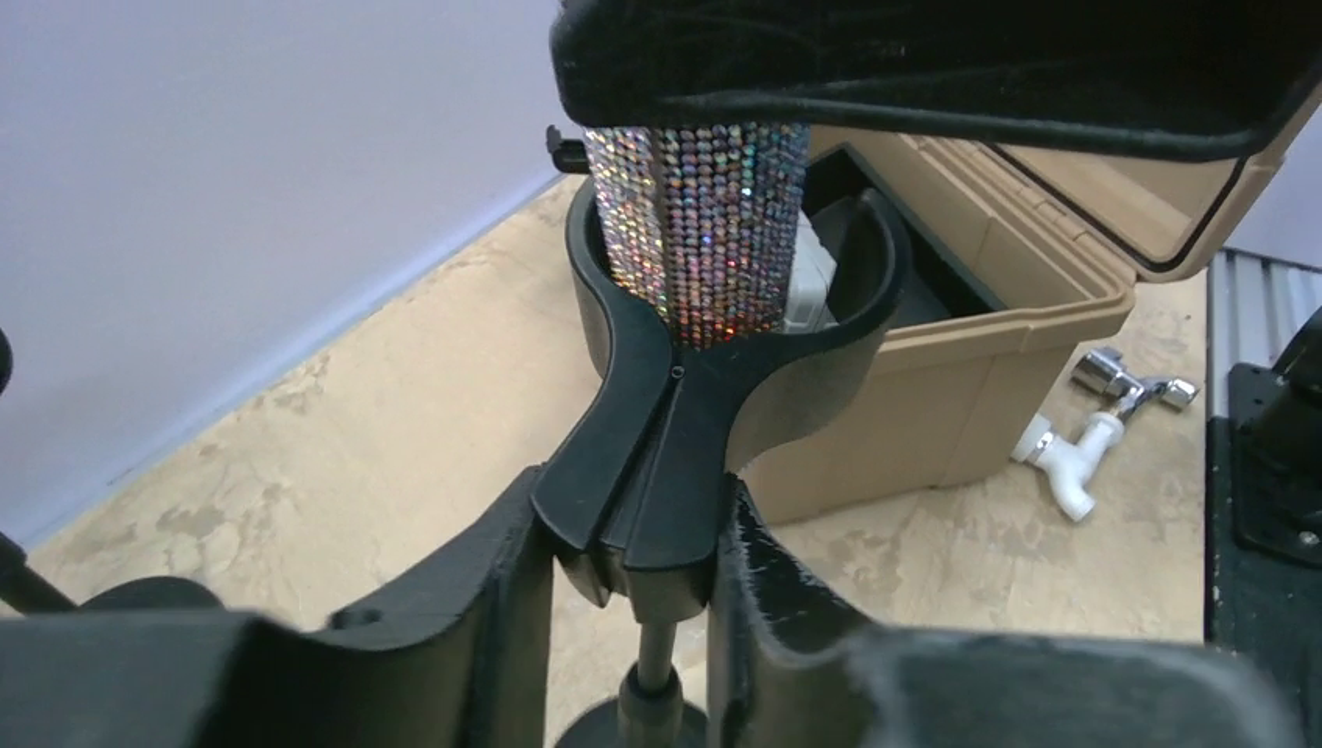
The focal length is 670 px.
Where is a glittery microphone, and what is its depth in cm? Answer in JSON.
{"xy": [700, 187], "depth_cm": 10.9}
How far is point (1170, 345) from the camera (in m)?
0.593
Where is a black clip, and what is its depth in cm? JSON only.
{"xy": [696, 409], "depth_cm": 12.7}
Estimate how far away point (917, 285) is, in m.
0.530
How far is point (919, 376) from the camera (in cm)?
36.6
